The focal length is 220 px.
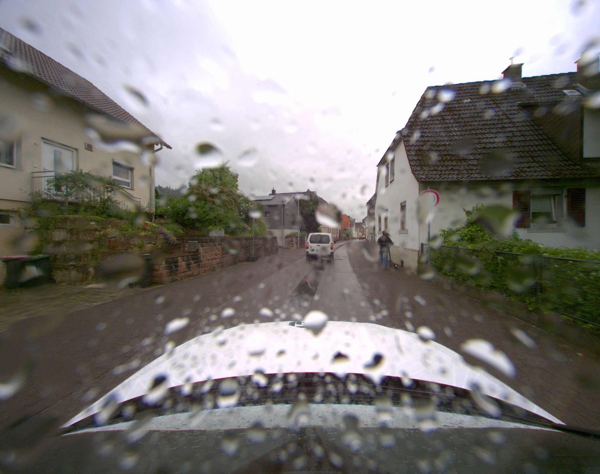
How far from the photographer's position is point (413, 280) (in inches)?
292

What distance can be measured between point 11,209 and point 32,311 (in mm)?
4849

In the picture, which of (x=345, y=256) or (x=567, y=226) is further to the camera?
(x=345, y=256)

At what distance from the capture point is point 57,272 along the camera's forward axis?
274 inches

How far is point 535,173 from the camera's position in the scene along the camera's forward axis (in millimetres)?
7566

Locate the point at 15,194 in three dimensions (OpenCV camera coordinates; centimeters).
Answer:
(-913, -130, 711)

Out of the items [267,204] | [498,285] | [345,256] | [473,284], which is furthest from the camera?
[267,204]

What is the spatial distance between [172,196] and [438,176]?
13.7m

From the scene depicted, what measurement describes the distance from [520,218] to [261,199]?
25360 mm

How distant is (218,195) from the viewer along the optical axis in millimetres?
13140

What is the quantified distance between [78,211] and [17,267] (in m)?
2.26

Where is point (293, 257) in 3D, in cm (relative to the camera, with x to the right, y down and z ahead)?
(-74, 155, 1592)

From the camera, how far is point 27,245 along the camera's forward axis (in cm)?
737

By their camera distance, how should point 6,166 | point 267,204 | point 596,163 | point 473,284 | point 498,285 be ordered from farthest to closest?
point 267,204 > point 596,163 > point 6,166 > point 473,284 > point 498,285

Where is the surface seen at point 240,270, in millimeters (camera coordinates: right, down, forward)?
(-2798, 1517, 9906)

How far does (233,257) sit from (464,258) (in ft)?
31.4

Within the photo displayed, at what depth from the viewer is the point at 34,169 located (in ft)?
24.8

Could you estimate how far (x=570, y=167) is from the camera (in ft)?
25.2

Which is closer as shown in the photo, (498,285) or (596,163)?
(498,285)

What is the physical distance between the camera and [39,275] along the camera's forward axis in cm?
651

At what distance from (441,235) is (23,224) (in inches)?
543

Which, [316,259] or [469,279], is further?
[316,259]

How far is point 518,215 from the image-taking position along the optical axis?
7.71 m
